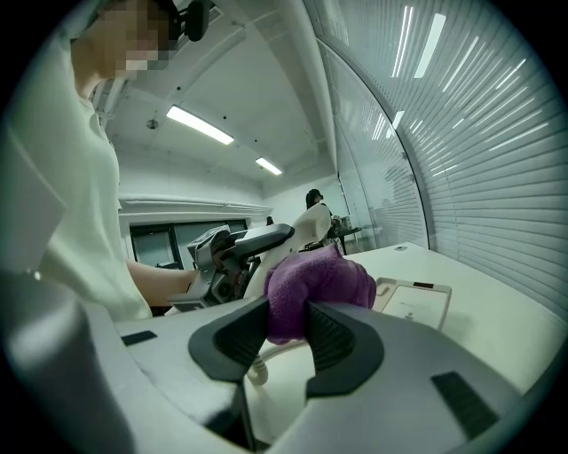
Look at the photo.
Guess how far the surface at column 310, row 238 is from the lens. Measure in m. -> 0.23 m or so.
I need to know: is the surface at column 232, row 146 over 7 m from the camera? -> no
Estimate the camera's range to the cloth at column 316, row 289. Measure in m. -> 0.10 m.
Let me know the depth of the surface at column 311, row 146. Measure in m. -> The depth is 4.04 m.
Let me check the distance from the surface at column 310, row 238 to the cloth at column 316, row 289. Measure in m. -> Around 0.13 m, point to point.
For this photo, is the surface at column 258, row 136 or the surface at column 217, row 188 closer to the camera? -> Should be the surface at column 258, row 136.
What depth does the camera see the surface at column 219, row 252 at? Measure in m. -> It's 0.19 m away.
